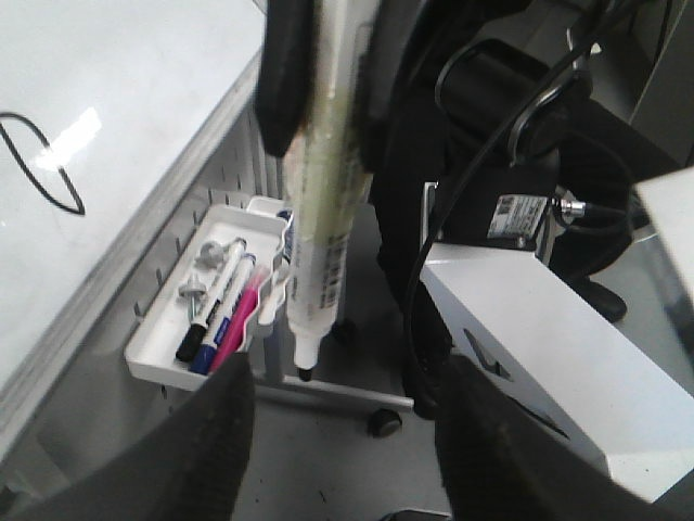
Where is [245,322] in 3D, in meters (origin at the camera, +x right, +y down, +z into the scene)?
(-0.090, 0.074, 0.472)

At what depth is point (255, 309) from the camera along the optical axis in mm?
499

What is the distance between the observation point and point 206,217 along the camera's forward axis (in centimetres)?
56.3

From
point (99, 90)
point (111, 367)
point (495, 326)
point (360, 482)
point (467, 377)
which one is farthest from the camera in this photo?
point (360, 482)

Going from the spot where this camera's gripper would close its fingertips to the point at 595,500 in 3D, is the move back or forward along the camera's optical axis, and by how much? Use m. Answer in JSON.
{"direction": "back", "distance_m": 0.051}

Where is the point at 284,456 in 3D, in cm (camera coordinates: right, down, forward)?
(-12.9, 44.6, 110.3)

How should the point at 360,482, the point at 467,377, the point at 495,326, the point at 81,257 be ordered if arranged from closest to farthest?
1. the point at 467,377
2. the point at 81,257
3. the point at 495,326
4. the point at 360,482

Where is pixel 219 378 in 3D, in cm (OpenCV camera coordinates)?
(-2.3, 2.5, 9.7)

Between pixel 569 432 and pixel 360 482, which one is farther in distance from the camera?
pixel 360 482

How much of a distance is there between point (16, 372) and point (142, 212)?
12.2 centimetres

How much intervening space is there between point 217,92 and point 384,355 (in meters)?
0.964

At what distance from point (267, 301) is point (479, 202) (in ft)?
0.726

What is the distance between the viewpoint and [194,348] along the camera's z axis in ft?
1.486

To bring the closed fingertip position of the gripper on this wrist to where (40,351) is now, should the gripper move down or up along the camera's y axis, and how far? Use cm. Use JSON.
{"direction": "down", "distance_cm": 2.2}

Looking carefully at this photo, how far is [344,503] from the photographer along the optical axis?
104.0cm

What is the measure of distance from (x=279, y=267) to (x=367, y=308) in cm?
88.2

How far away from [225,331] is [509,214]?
268mm

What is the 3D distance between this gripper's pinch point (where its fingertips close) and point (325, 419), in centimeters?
110.9

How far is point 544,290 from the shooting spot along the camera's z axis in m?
0.477

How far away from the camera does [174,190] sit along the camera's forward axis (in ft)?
1.202

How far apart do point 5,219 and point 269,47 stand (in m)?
0.228

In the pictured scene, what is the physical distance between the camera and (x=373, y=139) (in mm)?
116

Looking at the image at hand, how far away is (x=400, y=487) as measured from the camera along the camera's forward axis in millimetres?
1066

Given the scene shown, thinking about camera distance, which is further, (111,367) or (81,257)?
(111,367)

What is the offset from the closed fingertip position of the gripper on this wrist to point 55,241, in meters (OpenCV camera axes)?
(-0.158, -0.031, 0.176)

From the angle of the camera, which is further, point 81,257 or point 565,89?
point 565,89

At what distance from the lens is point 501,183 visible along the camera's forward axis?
439 mm
